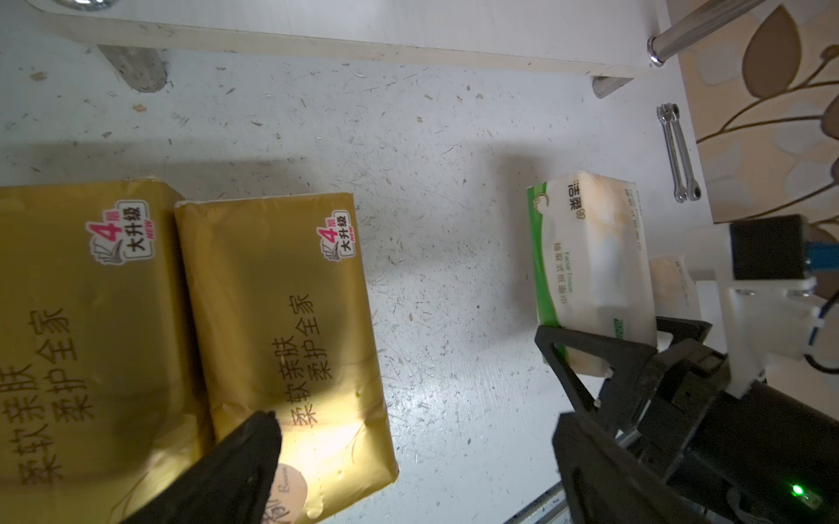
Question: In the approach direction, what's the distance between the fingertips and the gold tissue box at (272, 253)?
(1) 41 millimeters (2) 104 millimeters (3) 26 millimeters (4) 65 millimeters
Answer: 4

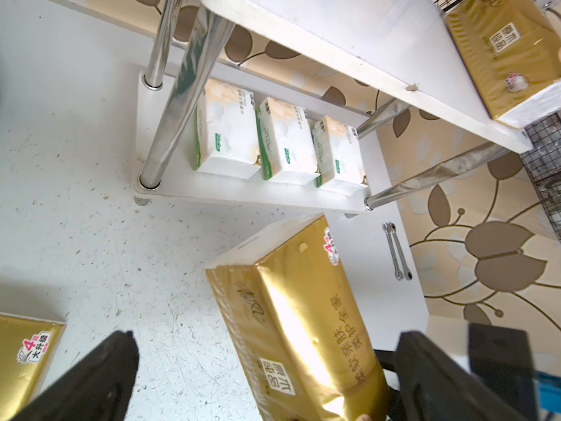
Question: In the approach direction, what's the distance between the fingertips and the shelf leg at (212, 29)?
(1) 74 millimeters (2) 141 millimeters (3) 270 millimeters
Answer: 2

